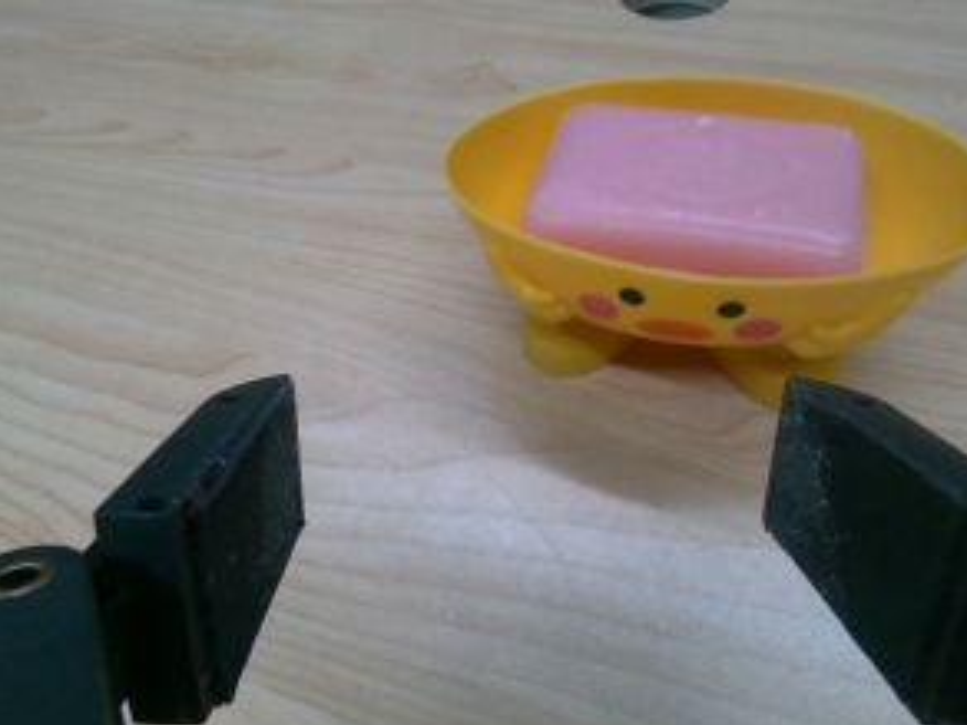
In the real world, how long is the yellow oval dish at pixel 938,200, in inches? 4.4 inches
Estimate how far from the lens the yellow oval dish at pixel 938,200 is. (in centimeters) 16.9 centimeters
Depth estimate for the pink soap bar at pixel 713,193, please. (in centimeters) 16.5 centimeters
